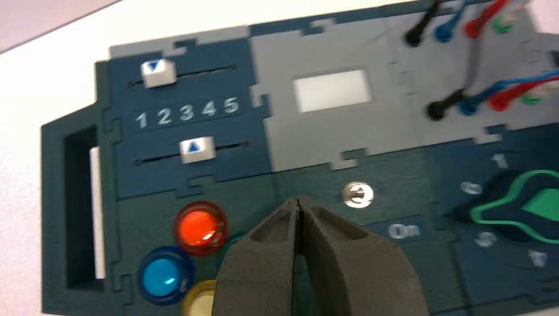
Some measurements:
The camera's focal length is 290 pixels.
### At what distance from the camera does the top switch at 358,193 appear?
Its depth is about 17.9 cm.

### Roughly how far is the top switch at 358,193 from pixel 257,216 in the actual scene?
They're about 6.5 cm apart.

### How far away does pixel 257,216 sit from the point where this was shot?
17.6 cm or so.

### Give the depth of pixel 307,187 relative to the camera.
The camera is 18.0 cm from pixel 307,187.

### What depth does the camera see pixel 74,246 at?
About 17.5 cm from the camera.

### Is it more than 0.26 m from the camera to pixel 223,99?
Nope

